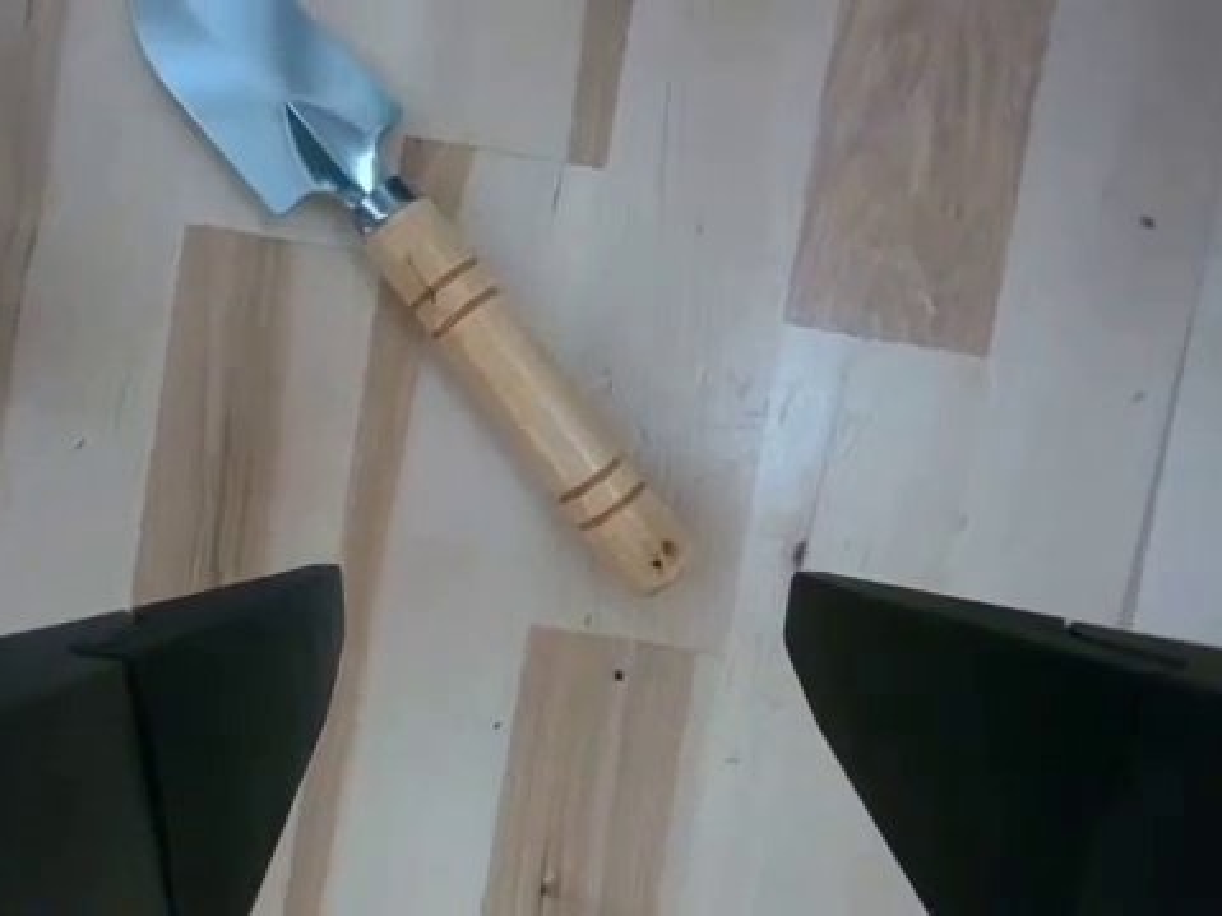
Would pushing the wooden handle toward the wooden-handled trowel send it rightward in this image?
A: no
B: yes

A

In standard image coordinates, is the x value of the wooden-handled trowel less than half the image width?
A: yes
B: no

A

